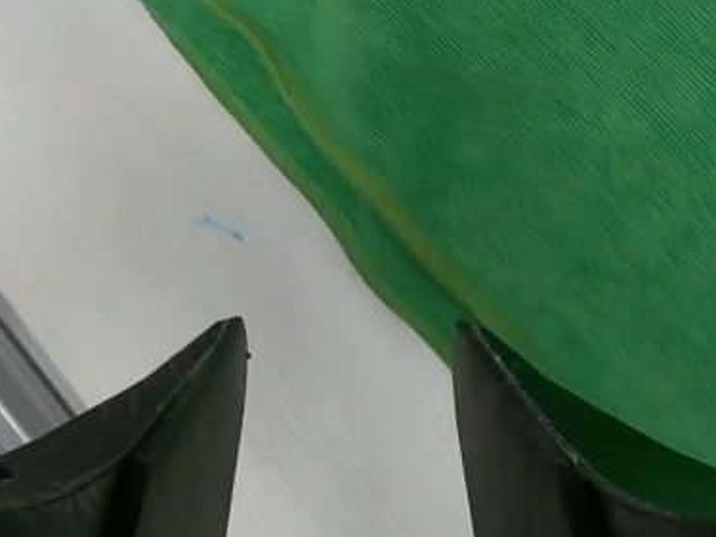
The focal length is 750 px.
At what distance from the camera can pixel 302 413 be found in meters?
0.23

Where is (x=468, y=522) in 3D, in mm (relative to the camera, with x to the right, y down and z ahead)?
(32, 74, 220)

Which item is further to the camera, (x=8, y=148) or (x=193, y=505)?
(x=8, y=148)

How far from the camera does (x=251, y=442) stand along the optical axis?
0.775 ft

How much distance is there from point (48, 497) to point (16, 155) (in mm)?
205

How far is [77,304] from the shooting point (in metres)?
0.25

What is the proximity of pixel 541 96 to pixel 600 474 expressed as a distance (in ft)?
0.42

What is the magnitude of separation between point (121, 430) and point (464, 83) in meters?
0.13

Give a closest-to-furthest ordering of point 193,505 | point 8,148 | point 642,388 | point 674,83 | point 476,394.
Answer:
point 193,505, point 476,394, point 674,83, point 642,388, point 8,148

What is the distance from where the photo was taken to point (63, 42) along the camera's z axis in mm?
227

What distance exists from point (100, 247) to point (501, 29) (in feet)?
0.46

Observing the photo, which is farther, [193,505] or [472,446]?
[472,446]

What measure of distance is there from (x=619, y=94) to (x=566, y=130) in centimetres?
1.5

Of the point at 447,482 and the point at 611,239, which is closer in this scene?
the point at 611,239

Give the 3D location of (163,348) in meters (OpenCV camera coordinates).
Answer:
(-0.062, 0.025, 0.239)

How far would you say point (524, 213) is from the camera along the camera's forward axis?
192 mm

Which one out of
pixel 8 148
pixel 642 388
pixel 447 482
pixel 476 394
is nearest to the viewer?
pixel 476 394

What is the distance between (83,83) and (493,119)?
0.415 feet

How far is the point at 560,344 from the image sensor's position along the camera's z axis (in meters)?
0.20

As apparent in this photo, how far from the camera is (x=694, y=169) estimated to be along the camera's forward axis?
0.18 m

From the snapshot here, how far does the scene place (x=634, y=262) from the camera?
186 mm

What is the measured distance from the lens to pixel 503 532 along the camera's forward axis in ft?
0.34

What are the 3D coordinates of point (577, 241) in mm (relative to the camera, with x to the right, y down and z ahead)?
(55, -7, 189)
